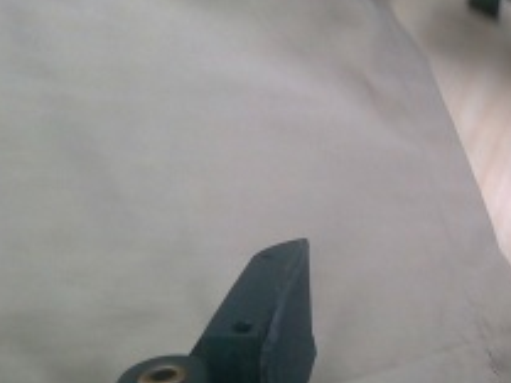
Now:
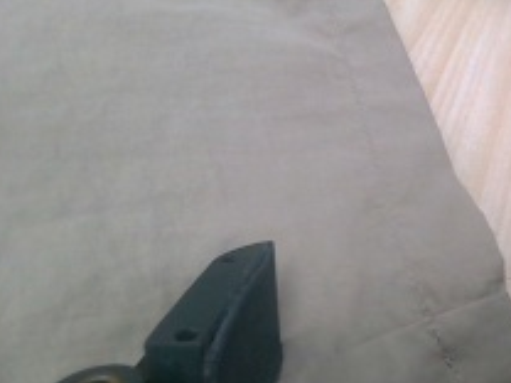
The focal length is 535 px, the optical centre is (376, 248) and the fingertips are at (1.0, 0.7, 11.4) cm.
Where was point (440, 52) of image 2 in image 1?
[486, 157]
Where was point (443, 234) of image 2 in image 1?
[493, 286]
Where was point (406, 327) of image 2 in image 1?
[470, 345]
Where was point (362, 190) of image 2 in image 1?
[439, 252]
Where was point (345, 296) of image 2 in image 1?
[430, 322]
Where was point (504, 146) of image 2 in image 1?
out of view
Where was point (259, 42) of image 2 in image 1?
[366, 142]
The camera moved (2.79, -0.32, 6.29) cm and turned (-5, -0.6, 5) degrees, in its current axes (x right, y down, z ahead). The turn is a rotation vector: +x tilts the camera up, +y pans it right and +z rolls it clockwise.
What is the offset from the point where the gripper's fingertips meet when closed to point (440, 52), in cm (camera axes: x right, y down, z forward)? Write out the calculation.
Same point in image 1: (486, 157)
Lens distortion: small
Corrected for the turn = (486, 157) rotated by (5, 0.6, -5) degrees = (483, 98)
Shift in y = 98 - 52 = 46 px
Pixels from centre = 98 - 248 = -150 px
Depth = (focal length × move down - pixels from centre × move ahead) / shift = (535 × (-0.32) - (-150) × 6.29) / 46 = (-171.2 - (-943.5)) / 46 = 772.3 / 46 = 16.8 cm
Right of the camera = (x - centre x) × depth / focal length = (440 - 376) × 16.8 / 535 = 2.0 cm
Down from the camera = (y - centre y) × depth / focal length = (52 - 248) × 16.8 / 535 = -6.2 cm
From the fingertips = (right, down, depth) - fingertips = (2.0, -6.2, 16.8) - (1.0, 0.7, 11.4) = (1.0, -6.9, 5.4) cm
Is that point where the fingertips would close? no
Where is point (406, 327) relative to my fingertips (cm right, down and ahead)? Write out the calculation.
Same point in image 1: (470, 345)
Lens distortion: small
Corrected for the turn = (470, 345) rotated by (5, 0.6, -5) degrees = (481, 289)
Shift in x = 481 - 406 = 75 px
Pixels from centre = 481 - 376 = 105 px
Depth = (focal length × move right - pixels from centre × move ahead) / shift = (535 × 2.79 - 105 × 6.29) / 75 = (1492.65 - 660.45) / 75 = 832.2 / 75 = 11.1 cm
Right of the camera = (x - centre x) × depth / focal length = (406 - 376) × 11.1 / 535 = 0.6 cm
Down from the camera = (y - centre y) × depth / focal length = (327 - 248) × 11.1 / 535 = 1.6 cm
From the fingertips = (right, down, depth) - fingertips = (0.6, 1.6, 11.1) - (1.0, 0.7, 11.4) = (-0.4, 0.9, -0.3) cm
Is that point where the fingertips would close? yes
